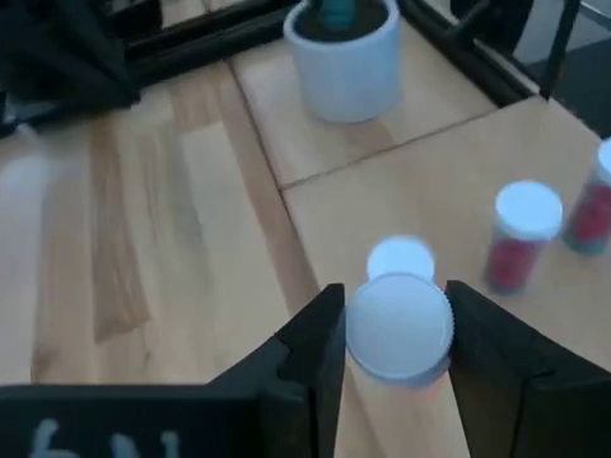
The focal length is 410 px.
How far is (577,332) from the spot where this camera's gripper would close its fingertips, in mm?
138

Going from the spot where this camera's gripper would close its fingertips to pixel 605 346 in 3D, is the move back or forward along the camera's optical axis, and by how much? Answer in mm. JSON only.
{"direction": "forward", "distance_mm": 72}

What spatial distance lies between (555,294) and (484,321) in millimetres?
155

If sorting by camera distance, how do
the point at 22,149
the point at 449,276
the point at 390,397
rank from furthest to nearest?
the point at 22,149, the point at 449,276, the point at 390,397

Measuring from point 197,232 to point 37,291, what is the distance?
0.135 metres

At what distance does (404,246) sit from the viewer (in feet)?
0.542

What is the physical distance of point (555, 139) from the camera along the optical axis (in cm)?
25.4

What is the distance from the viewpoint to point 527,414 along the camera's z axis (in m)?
0.058

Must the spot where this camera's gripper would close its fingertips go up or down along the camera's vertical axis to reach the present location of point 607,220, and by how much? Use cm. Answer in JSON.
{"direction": "up", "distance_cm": 2.3}

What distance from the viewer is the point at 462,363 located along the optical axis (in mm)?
83

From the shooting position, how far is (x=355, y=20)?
33.6cm

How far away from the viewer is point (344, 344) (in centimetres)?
9.3

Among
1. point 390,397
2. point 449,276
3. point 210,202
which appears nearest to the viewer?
point 390,397

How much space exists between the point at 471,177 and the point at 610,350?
0.404 feet

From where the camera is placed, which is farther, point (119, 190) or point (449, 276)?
point (119, 190)

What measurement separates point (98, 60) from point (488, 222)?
0.264 m

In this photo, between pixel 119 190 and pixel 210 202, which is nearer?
pixel 210 202

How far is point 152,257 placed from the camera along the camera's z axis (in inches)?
13.43

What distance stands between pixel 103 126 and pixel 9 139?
0.117 meters

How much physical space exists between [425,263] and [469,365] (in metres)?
0.082

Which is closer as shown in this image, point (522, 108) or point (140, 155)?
point (522, 108)

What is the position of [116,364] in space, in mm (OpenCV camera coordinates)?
(-127, 92, 293)

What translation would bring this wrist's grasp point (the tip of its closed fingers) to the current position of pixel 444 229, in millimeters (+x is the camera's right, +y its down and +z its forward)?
(60, -19, 129)

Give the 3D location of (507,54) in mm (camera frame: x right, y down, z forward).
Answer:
(184, -160, 356)

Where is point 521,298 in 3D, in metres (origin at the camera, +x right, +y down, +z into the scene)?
(0.112, 0.036, 0.202)

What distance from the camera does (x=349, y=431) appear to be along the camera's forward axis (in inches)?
8.09

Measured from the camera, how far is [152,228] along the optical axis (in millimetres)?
360
